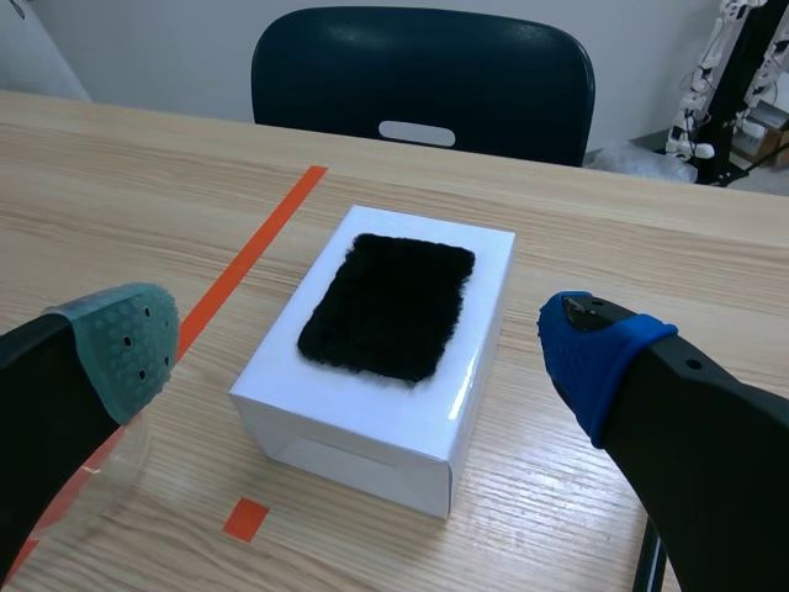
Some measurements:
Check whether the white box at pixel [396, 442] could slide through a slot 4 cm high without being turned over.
No.
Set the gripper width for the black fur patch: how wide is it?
Probably around 7.5 cm.
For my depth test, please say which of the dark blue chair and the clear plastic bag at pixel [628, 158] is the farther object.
Farther: the clear plastic bag
